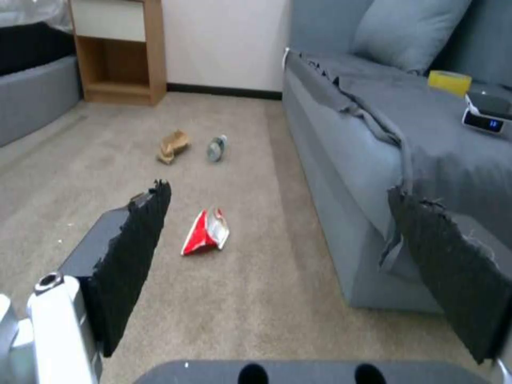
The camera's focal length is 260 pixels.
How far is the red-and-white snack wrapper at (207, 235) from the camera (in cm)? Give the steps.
Real size ≈ 10.0 cm
Endpoints: (191, 227), (224, 244)
Size in the image = √((224 − 191)² + (244 − 227)²) = 37 px
Depth = focal length × real size ÷ size in the image = 260 × 10.0 ÷ 37 = 70.3 cm
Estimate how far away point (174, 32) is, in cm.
172.1
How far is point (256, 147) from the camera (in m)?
1.250
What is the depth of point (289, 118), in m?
1.424
